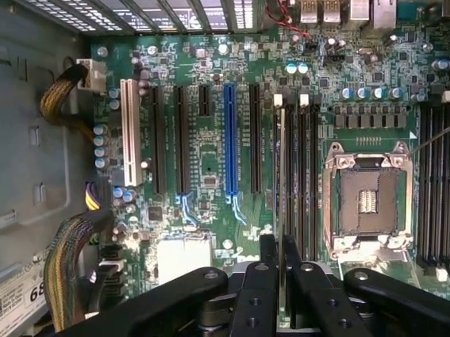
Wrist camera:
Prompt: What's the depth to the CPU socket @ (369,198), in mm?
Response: 266 mm

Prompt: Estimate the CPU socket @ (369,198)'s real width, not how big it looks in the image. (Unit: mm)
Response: 77 mm

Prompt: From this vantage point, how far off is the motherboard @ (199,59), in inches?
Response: 10.2 in

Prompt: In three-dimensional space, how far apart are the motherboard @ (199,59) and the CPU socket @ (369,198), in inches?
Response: 7.3 in

